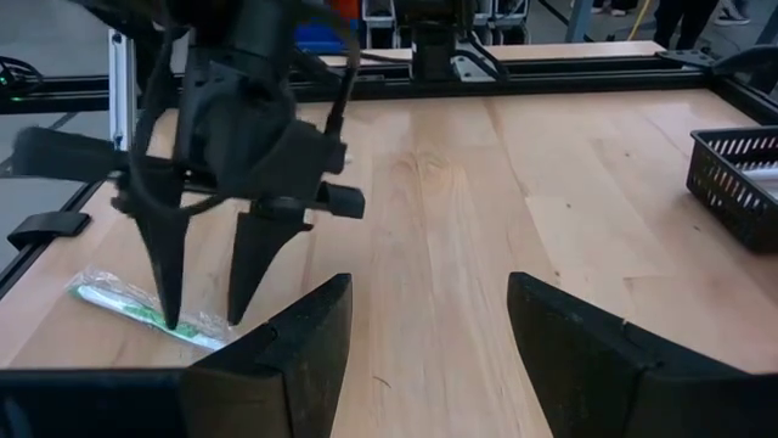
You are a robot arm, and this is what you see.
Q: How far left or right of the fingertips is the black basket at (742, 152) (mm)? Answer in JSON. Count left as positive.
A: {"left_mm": -304}
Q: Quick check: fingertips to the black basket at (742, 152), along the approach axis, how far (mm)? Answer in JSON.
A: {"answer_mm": 252}
